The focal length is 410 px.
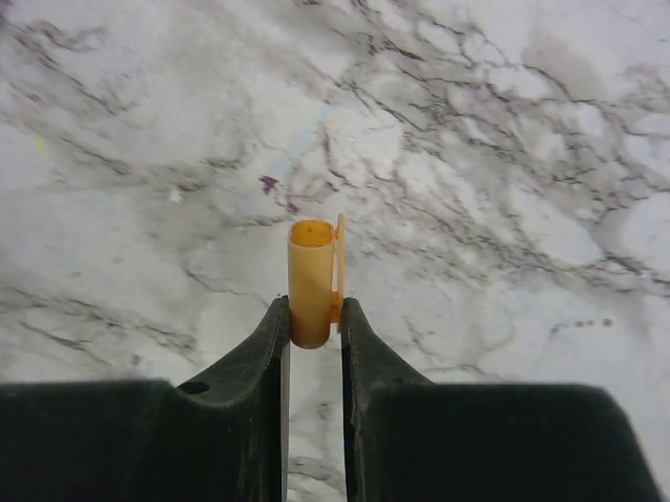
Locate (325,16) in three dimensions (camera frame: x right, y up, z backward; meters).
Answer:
(-0.006, 0.111, -0.189)

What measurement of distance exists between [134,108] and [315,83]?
0.085 metres

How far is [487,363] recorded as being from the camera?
0.253m

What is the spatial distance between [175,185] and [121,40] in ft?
0.218

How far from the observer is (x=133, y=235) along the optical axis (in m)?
0.203

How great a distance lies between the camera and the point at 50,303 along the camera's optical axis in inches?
8.09

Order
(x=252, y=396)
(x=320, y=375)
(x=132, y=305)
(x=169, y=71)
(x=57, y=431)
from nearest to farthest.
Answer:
(x=57, y=431) < (x=252, y=396) < (x=169, y=71) < (x=132, y=305) < (x=320, y=375)

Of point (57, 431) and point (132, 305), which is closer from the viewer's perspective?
point (57, 431)

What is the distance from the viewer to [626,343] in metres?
0.266

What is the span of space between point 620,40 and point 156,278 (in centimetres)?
27.1

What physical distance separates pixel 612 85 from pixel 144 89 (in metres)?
0.239

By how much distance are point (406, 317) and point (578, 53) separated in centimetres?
16.7

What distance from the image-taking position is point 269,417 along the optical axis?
0.247 ft

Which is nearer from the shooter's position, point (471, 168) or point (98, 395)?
point (98, 395)

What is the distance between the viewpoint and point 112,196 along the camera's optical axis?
196 mm

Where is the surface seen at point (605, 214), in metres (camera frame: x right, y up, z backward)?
(0.157, 0.023, -0.238)

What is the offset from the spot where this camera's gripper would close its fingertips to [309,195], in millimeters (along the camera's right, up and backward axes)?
(-9, 50, -61)

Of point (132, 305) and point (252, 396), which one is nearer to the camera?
point (252, 396)

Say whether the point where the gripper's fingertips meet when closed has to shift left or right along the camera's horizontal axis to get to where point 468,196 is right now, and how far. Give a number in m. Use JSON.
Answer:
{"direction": "right", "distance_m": 0.077}

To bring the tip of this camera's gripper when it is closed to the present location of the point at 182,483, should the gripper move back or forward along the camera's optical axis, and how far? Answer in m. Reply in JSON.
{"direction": "back", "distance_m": 0.105}

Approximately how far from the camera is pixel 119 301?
210 mm

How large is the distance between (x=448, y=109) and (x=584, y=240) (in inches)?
4.54

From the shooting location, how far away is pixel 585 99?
21.8 cm

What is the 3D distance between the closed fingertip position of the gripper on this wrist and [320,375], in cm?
10.3

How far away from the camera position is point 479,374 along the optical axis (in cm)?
25.5

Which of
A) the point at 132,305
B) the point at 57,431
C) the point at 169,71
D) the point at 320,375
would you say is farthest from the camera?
the point at 320,375

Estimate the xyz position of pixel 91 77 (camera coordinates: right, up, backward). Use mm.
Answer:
(-111, 79, -182)
